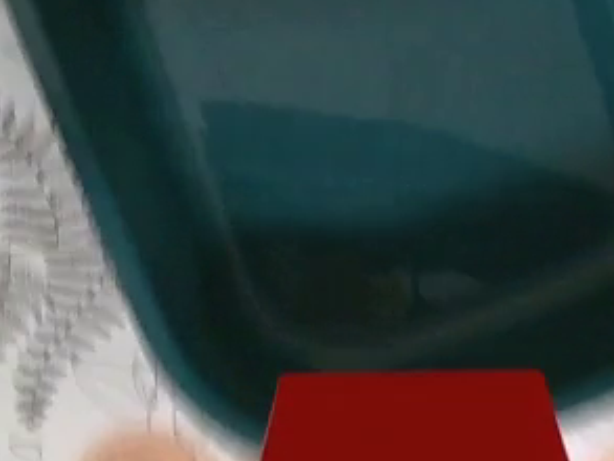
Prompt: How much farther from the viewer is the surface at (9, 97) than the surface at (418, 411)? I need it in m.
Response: The surface at (9, 97) is 0.148 m farther back.

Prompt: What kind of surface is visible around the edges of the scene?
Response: It is a white surface with a grey printed plant design.

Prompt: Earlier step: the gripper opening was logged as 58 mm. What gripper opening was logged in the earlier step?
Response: 58 mm

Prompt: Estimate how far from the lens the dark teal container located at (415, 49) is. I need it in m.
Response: Roughly 0.232 m from the viewpoint.

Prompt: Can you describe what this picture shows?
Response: A close view into a dark teal container on a white, leaf-patterned surface, with a red flat-sided shape at the bottom edge.

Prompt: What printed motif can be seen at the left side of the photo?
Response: Grey fern-like leaves

